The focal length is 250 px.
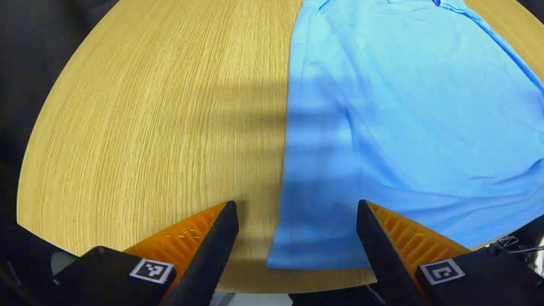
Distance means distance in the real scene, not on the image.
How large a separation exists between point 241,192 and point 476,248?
0.722ft

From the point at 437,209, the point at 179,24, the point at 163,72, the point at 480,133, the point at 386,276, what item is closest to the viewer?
the point at 386,276

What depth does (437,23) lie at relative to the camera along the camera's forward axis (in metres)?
0.263

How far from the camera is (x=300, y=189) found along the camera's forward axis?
0.197m

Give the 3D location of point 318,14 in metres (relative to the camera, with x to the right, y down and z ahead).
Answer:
(0.060, -0.213, 0.280)

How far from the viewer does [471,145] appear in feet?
0.617

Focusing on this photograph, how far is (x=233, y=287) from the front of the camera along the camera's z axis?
0.171 m

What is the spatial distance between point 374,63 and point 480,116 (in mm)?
146

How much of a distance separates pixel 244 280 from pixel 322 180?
11.6 cm

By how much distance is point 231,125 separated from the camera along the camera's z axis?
23.1cm

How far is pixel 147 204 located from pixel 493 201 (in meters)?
0.325

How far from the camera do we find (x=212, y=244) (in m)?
0.114

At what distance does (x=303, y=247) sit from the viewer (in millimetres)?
177

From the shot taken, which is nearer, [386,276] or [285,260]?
[386,276]

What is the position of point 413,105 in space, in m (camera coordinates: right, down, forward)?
(0.144, -0.051, 0.214)

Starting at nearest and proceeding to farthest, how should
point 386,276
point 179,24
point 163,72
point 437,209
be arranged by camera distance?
point 386,276
point 437,209
point 163,72
point 179,24

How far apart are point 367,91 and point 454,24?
0.838 ft

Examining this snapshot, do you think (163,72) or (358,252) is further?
(163,72)

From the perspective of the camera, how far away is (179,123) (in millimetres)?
237

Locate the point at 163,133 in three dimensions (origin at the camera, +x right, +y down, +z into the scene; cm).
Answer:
(-11.2, -1.9, 23.4)

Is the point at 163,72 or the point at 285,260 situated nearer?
the point at 285,260

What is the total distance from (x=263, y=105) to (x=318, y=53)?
96 mm

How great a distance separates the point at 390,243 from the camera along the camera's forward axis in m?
0.100
